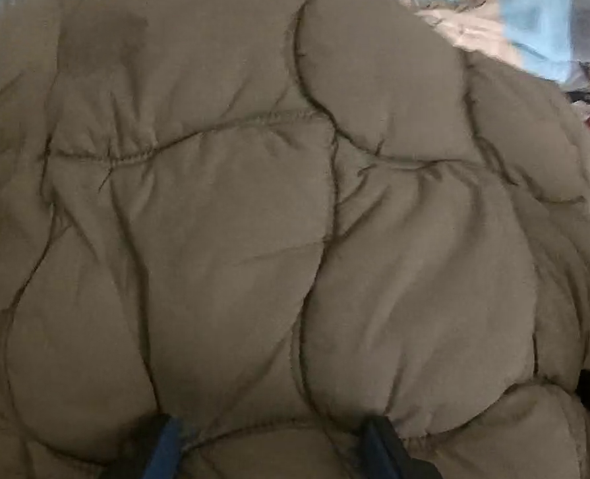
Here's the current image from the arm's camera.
What distance separates the spot at pixel (367, 385) from the camera?
1: 6.4 cm 2: 10.8 cm
2
Find the distance between the spot at pixel (430, 350) and the camera.
1: 18.5 cm 2: 29.4 cm 3: 46.6 cm 4: 11.7 cm
4
How far off is the spot at pixel (205, 408) from whoever took this picture?
1: 10.2 cm 2: 2.6 cm 3: 5.2 cm 4: 1.3 cm
1
dist the spot at pixel (367, 385) to the spot at pixel (235, 389)?
1: 7.0 cm 2: 3.7 cm 3: 2.0 cm
2
depth from camera for the spot at pixel (295, 414)
1: 5.0 cm 2: 10.7 cm 3: 2.4 cm
2
Say the depth of the spot at pixel (312, 373).
1: 10.8 cm 2: 7.0 cm
1
